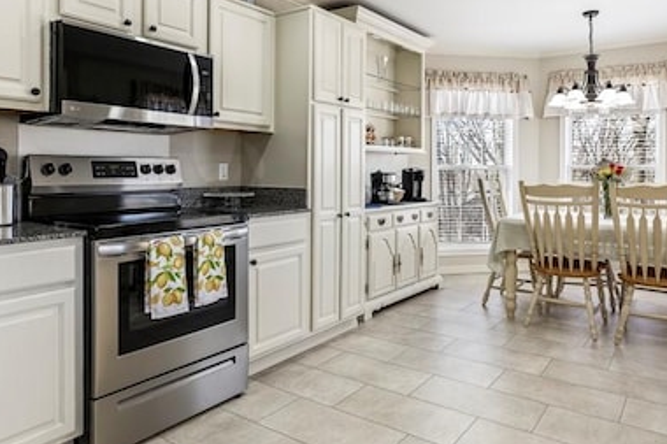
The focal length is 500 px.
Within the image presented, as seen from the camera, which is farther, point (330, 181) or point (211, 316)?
point (330, 181)

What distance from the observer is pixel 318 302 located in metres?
3.36

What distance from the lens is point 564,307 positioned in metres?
4.21

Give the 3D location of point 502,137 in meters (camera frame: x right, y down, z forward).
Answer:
(1.94, -0.97, 5.49)

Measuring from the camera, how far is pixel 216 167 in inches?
134

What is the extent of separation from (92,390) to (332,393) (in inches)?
45.2

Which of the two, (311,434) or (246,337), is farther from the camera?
(246,337)

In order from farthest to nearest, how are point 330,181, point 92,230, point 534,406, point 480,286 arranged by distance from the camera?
point 480,286 > point 330,181 > point 534,406 > point 92,230

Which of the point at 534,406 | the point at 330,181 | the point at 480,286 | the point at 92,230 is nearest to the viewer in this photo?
the point at 92,230

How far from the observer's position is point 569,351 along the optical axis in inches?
126

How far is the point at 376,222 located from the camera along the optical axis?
3.93 meters

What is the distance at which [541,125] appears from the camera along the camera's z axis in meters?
5.43

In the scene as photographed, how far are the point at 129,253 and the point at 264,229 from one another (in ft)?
2.82

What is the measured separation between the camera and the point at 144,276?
7.38ft

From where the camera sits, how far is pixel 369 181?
4643mm

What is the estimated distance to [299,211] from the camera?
10.3 ft

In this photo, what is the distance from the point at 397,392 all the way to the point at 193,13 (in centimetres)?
236

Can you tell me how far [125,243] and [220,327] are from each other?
2.27 ft

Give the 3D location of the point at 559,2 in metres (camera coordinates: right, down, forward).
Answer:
(1.82, -1.77, 3.74)

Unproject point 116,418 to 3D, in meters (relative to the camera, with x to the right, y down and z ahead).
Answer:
(-0.88, 0.79, 2.24)

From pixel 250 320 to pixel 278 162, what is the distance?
1.09 meters

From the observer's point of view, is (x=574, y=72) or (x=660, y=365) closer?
(x=660, y=365)

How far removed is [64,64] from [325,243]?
182 centimetres
